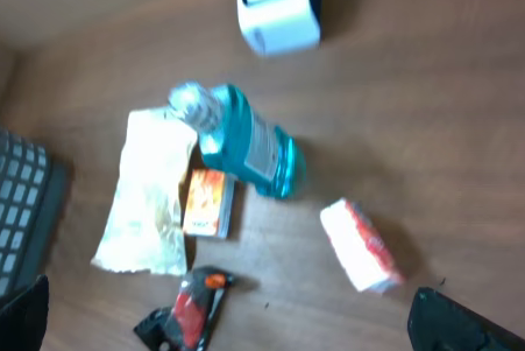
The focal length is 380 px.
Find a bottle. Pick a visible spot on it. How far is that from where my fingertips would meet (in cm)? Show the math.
Where the fingertips would meet: at (227, 304), depth: about 9.5 cm
Bottle: at (248, 148), depth: about 32.8 cm
Forward = object depth - fingertip depth = 32.8 - 9.5 = 23.3 cm
Right of the fingertips: about 1.8 cm
Down from the fingertips: about -5.0 cm
Straight-line distance = sqrt(forward^2 + right^2 + down^2) = sqrt(23.3^2 + 1.8^2 + (-5.0)^2) = 23.9 cm
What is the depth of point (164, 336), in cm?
41.9
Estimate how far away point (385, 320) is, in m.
0.32
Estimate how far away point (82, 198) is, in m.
0.61
